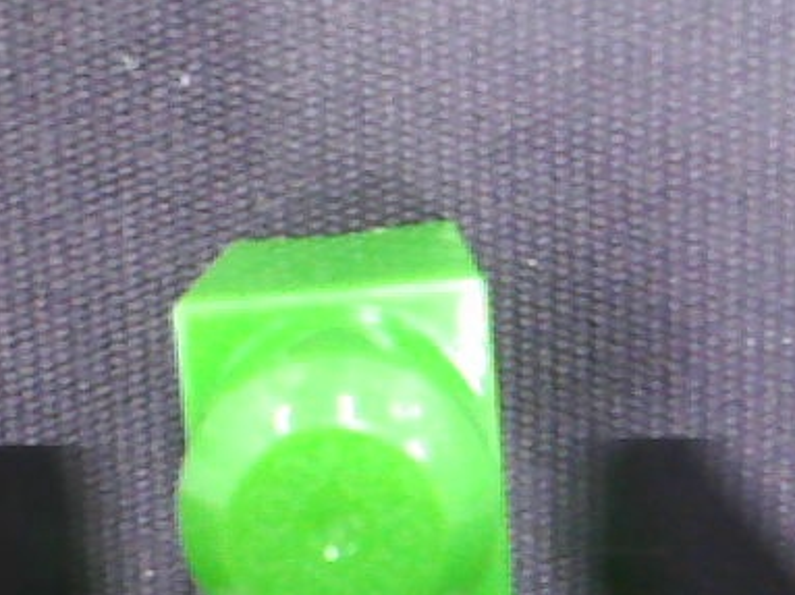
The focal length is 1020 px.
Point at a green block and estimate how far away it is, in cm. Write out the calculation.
Position in the image: (341, 496)
Endpoints: (179, 515), (504, 489)
Apparent span = sqrt((504 - 179)^2 + (515 - 489)^2) = 326 px
Real span: about 2.7 cm
Depth = focal length * real span / apparent span = 1020 * 2.7 / 326 = 8.4 cm
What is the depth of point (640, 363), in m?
0.12
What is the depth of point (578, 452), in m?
0.13
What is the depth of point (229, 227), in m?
0.12
